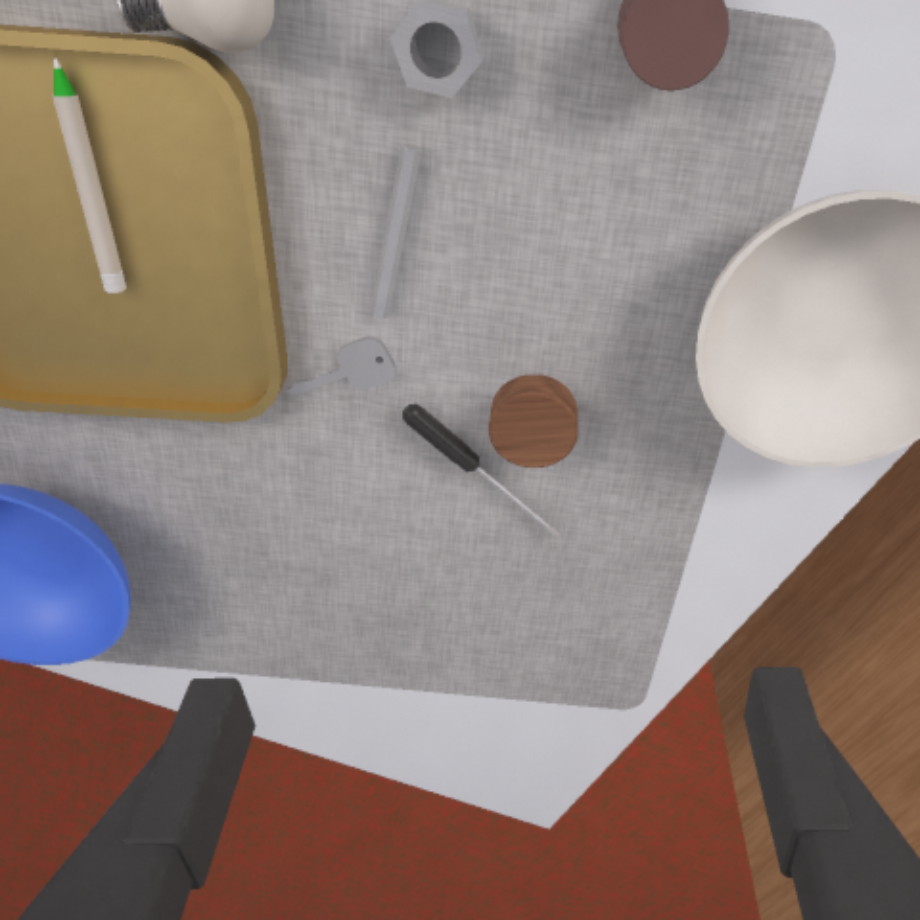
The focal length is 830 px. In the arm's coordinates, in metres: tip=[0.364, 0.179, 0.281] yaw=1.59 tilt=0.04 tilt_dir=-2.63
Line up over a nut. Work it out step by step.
Nut: at (413, 60)
Where the gripper would land: (534, 201)
Error right in the image ~ -0.047 m
Error up in the image ~ 0.062 m
Image right, in the arm's axes = (cos(yaw), sin(yaw)) = (cos(1.59), sin(1.59)) = (-0.019, 1.000)
Image up, in the arm's axes = (-sin(yaw), cos(yaw)) = (-1.000, -0.019)
Move = error right * image right + error up * image up = -0.047 * (-0.019, 1.000) + 0.062 * (-1.000, -0.019) = (-0.061, -0.048) m
Goal = tip + move = (0.364, 0.179) + (-0.061, -0.048) = (0.303, 0.131) m
Distance to move = sqrt((-0.061)**2 + (-0.048)**2) = 0.078 m
Lined up before the move (within 0.02 m)? 0.078 >= 0.02, so no
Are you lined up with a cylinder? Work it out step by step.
Cylinder: at (673, 39)
Where the gripper would land: (534, 201)
Error right in the image ~ 0.055 m
Error up in the image ~ 0.070 m
Image right, in the arm's axes = (cos(yaw), sin(yaw)) = (cos(1.59), sin(1.59)) = (-0.019, 1.000)
Image up, in the arm's axes = (-sin(yaw), cos(yaw)) = (-1.000, -0.019)
Move = error right * image right + error up * image up = 0.055 * (-0.019, 1.000) + 0.070 * (-1.000, -0.019) = (-0.071, 0.054) m
Goal = tip + move = (0.364, 0.179) + (-0.071, 0.054) = (0.293, 0.233) m
Distance to move = sqrt((-0.071)**2 + 0.054**2) = 0.089 m
Lined up (within 0.02 m)? 0.089 >= 0.02, so no
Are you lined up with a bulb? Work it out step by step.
Bulb: at (204, 20)
Where the gripper would land: (534, 201)
Error right in the image ~ -0.120 m
Error up in the image ~ 0.080 m
Image right, in the arm's axes = (cos(yaw), sin(yaw)) = (cos(1.59), sin(1.59)) = (-0.019, 1.000)
Image up, in the arm's axes = (-sin(yaw), cos(yaw)) = (-1.000, -0.019)
Move = error right * image right + error up * image up = -0.120 * (-0.019, 1.000) + 0.080 * (-1.000, -0.019) = (-0.078, -0.122) m
Goal = tip + move = (0.364, 0.179) + (-0.078, -0.122) = (0.286, 0.057) m
Distance to move = sqrt((-0.078)**2 + (-0.122)**2) = 0.145 m
Lined up (within 0.02 m)? 0.145 >= 0.02, so no
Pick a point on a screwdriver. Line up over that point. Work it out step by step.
Screwdriver: at (459, 453)
Where the gripper would land: (534, 201)
Error right in the image ~ -0.045 m
Error up in the image ~ -0.132 m
Image right, in the arm's axes = (cos(yaw), sin(yaw)) = (cos(1.59), sin(1.59)) = (-0.019, 1.000)
Image up, in the arm's axes = (-sin(yaw), cos(yaw)) = (-1.000, -0.019)
Move = error right * image right + error up * image up = -0.045 * (-0.019, 1.000) + (-0.132) * (-1.000, -0.019) = (0.133, -0.042) m
Goal = tip + move = (0.364, 0.179) + (0.133, -0.042) = (0.497, 0.137) m
Distance to move = sqrt(0.133**2 + (-0.042)**2) = 0.139 m
Lined up before the move (within 0.02 m)? 0.139 >= 0.02, so no
